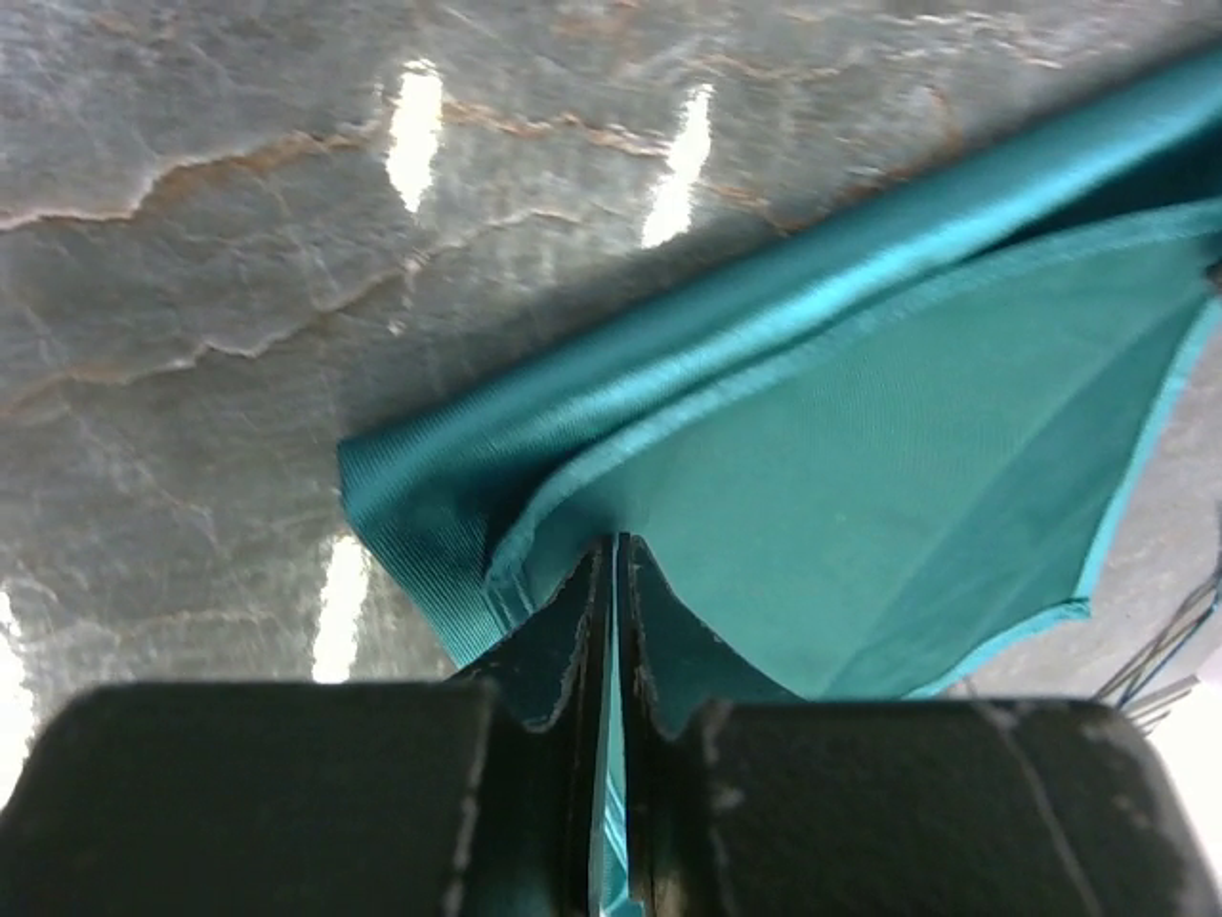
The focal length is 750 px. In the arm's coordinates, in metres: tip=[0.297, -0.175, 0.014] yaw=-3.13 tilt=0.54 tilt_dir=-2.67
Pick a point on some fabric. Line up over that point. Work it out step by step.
Fabric: pixel (871, 438)
Where the gripper would land: (596, 532)
Gap right in the image ≈ 0.073 m
Gap up in the image ≈ 0.000 m
Image right, in the arm's axes = (cos(yaw), sin(yaw)) = (cos(-3.13), sin(-3.13)) = (-1.000, -0.012)
Image up, in the arm's axes = (-sin(yaw), cos(yaw)) = (0.012, -1.000)
Move = gap right × image right + gap up × image up = 0.073 × (-1.000, -0.012) + 0.000 × (0.012, -1.000) = (-0.073, -0.001) m
Goal = tip + move = (0.297, -0.175) + (-0.073, -0.001) = (0.224, -0.176) m
Distance to move = √((-0.073)² + (-0.001)²) = 0.073 m
Lined up already (within 0.02 m)? 0.073 ≥ 0.02, so no
